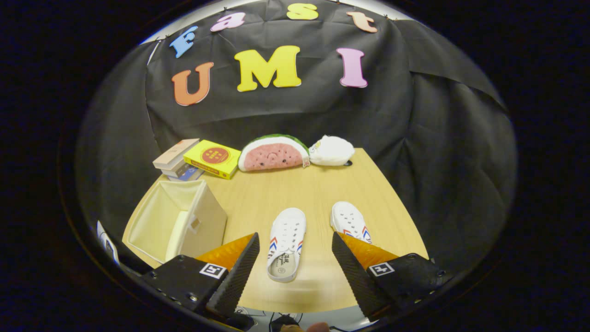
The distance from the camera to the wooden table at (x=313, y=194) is 49.3cm.
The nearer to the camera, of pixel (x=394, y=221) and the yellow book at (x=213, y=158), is pixel (x=394, y=221).
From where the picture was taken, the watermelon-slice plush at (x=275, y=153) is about 58.8cm away.
